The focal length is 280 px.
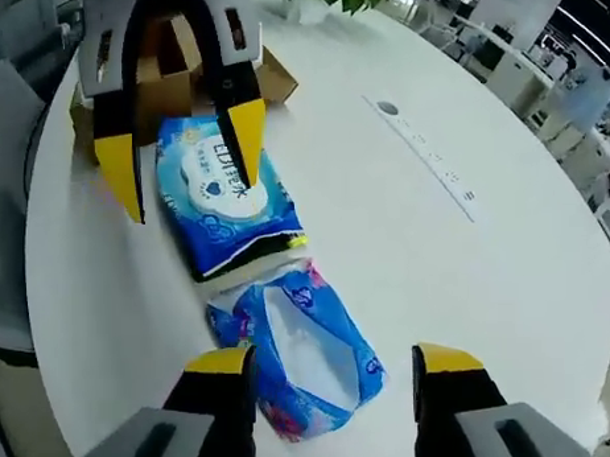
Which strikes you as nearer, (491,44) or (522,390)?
(522,390)

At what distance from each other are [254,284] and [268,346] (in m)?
0.050

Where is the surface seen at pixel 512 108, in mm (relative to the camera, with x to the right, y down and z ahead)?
(2193, -1301, 2165)

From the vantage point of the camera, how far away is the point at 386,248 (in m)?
0.297

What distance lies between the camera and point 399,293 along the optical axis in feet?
0.892

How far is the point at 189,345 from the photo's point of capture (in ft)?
0.693

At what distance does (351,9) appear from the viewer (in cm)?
52.9

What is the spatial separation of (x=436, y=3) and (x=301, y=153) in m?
5.563

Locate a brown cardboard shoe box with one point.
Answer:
[168,58]

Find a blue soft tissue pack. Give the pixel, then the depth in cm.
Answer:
[306,361], 17.1 cm

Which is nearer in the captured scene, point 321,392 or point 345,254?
point 321,392

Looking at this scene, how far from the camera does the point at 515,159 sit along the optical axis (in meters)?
0.489

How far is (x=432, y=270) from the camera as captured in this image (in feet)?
0.964

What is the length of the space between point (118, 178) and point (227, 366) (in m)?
0.100

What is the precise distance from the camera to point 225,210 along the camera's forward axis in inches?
9.51

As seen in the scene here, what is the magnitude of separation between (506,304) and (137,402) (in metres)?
0.428

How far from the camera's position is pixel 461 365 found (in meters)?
0.078

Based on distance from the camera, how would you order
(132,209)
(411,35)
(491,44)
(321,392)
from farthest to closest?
(491,44), (411,35), (321,392), (132,209)

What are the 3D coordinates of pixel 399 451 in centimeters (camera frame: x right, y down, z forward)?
(8.0, 20.7, 18.5)

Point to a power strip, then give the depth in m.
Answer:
(429, 156), 0.403 m
